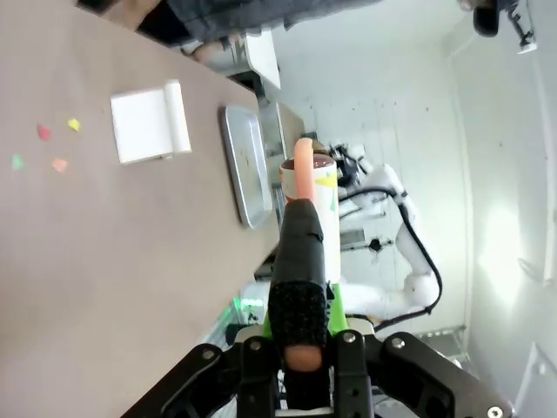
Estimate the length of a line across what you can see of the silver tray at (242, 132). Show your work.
Physical size ≈ 38.1 cm
Edges: (237, 106), (258, 224)
Size in the image = √((258 - 237)² + (224 - 106)²) = 120 px
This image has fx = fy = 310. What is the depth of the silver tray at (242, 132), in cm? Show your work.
Depth = focal length × physical size / size in the image = 310 × 38.1 / 120 = 98.4 cm
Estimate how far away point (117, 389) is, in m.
0.35
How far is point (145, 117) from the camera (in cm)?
43.0
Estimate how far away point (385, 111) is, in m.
3.57
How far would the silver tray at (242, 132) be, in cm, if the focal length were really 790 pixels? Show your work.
Depth = focal length × physical size / size in the image = 790 × 38.1 / 120 = 250.8 cm
